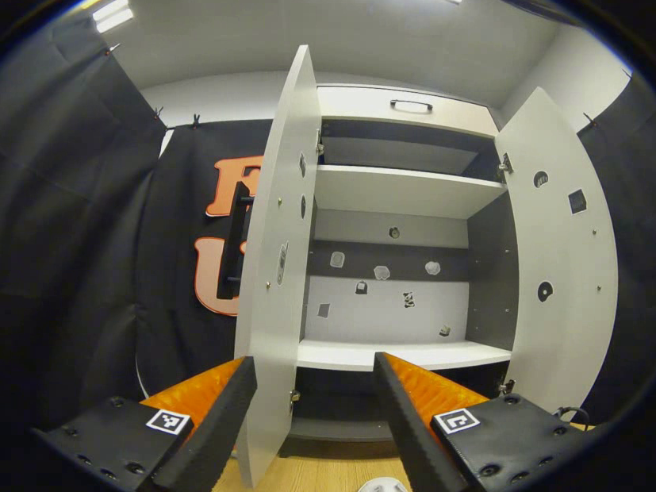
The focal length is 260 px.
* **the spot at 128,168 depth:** 79 cm
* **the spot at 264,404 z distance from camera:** 25 cm
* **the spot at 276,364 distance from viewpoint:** 30 cm
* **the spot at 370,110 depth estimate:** 62 cm
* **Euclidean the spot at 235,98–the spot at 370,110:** 201 cm
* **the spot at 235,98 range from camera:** 192 cm
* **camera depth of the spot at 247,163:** 104 cm
